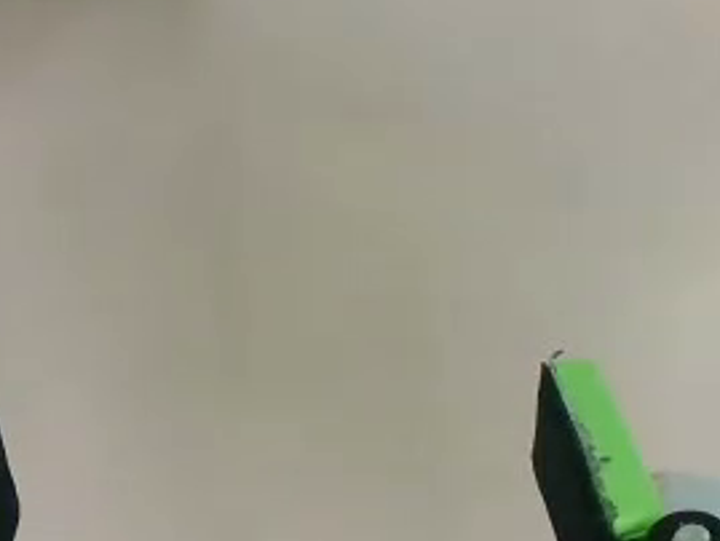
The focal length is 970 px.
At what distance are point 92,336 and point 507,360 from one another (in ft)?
0.631

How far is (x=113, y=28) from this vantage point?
0.379 m

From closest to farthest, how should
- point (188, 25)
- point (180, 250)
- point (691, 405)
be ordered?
1. point (188, 25)
2. point (180, 250)
3. point (691, 405)

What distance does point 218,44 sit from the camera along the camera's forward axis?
0.387m

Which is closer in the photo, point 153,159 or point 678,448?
point 153,159

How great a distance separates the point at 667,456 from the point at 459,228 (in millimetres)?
176

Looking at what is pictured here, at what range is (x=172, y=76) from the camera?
0.390 m

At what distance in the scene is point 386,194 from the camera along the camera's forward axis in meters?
0.418

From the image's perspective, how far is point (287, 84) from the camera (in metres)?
0.396

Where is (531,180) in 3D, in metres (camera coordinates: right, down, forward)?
(0.076, -0.038, 0.423)

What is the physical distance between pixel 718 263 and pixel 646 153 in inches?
2.76

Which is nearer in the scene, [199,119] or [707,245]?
[199,119]

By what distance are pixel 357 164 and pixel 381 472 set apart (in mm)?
156

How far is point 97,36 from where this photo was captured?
0.380m

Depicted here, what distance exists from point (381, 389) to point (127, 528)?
0.483 feet

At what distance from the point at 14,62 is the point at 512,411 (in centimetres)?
28.1

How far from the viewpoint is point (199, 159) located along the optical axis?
0.404 metres

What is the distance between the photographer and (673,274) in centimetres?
44.8

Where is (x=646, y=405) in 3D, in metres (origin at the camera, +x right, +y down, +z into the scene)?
(0.145, 0.070, 0.473)

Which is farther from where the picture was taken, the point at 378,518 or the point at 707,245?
the point at 378,518

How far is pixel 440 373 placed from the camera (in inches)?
17.86

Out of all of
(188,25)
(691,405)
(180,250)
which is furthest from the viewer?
(691,405)

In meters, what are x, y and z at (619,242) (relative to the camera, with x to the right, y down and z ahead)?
(0.120, -0.010, 0.438)
